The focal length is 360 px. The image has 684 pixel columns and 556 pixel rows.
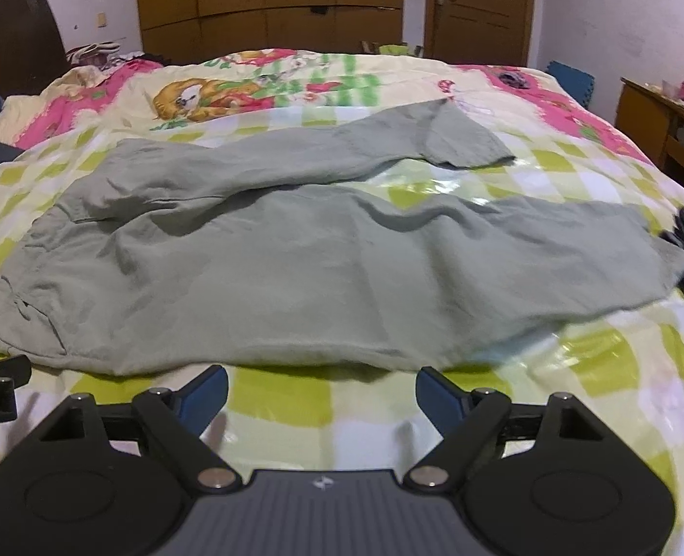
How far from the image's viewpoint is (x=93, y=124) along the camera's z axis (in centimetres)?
56.3

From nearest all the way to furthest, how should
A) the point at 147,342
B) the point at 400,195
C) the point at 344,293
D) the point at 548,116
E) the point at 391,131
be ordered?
the point at 147,342 → the point at 344,293 → the point at 400,195 → the point at 391,131 → the point at 548,116

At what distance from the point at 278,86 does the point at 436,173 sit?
1.775 ft

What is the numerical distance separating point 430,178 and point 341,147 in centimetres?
12.9

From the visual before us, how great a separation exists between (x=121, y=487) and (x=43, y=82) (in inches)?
62.00

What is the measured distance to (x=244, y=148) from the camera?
399 millimetres

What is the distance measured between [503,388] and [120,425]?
20.5cm

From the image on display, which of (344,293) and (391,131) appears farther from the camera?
(391,131)

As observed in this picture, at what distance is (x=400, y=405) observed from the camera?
19.8cm

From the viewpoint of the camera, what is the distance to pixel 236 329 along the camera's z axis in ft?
0.758

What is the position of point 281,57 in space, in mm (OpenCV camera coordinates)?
(-173, -661, 929)

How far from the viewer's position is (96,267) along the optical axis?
27.6 centimetres

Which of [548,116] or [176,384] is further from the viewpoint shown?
[548,116]

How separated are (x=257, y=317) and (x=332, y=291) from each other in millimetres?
59

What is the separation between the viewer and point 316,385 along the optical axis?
0.209 m

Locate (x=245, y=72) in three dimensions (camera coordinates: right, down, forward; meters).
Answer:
(-0.267, -0.585, 0.880)

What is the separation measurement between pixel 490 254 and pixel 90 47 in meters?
1.787

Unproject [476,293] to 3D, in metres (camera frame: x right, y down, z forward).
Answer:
(0.103, 0.012, 0.263)

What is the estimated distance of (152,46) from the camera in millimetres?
1790

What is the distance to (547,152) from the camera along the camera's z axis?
0.454 meters

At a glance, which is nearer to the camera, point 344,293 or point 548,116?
point 344,293

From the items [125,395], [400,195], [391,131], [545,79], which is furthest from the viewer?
[545,79]

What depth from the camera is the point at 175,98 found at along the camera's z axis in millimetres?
683
